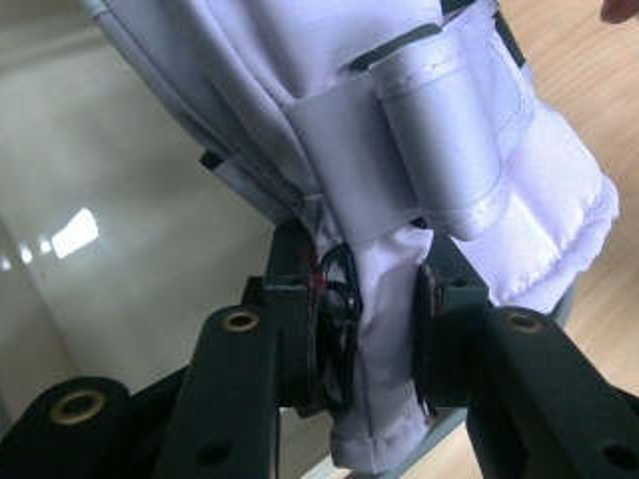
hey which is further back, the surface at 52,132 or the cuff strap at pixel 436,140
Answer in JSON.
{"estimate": "surface at 52,132"}
